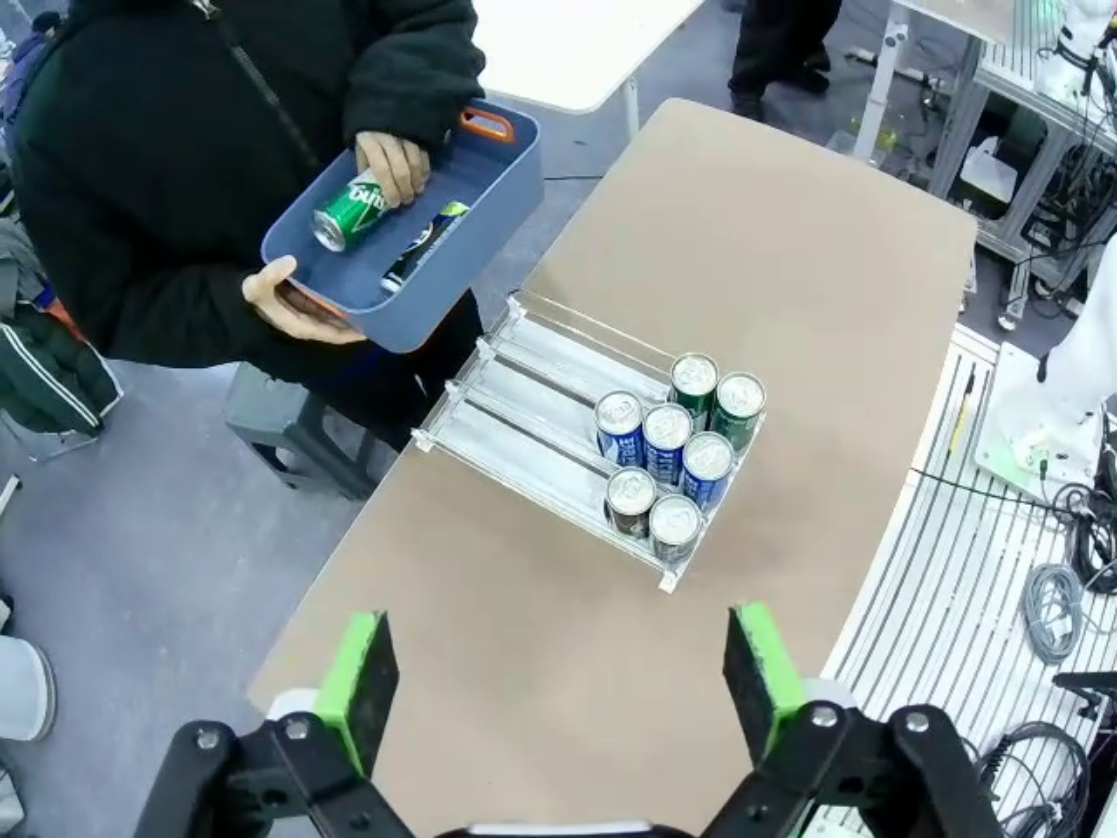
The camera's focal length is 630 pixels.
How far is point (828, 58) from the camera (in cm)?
226.9
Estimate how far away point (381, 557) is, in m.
0.77
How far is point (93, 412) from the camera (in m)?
1.79
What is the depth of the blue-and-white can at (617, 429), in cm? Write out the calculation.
Actual size ≈ 4.5 cm
Edge pixels: (597, 429), (641, 429)
Apparent size = 641 - 597 = 44 px
Depth = focal length × actual size / apparent size = 630 × 4.5 / 44 = 64.4 cm
